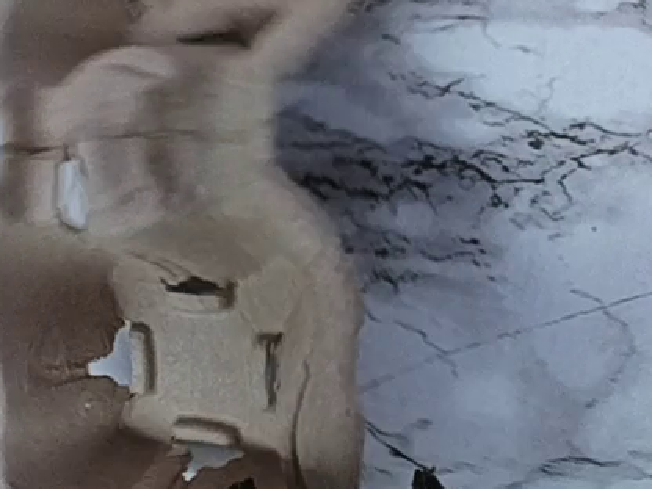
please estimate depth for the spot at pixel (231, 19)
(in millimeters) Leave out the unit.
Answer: 121
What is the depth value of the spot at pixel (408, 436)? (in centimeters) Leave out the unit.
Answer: 12.5
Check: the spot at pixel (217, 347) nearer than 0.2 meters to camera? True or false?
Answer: True
